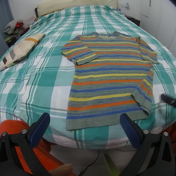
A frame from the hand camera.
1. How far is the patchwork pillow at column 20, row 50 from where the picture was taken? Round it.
37 cm
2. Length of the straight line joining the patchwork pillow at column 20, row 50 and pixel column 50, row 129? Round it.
52 cm
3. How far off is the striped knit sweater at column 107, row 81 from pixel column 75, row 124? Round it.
17 cm
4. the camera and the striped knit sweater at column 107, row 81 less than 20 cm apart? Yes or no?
No
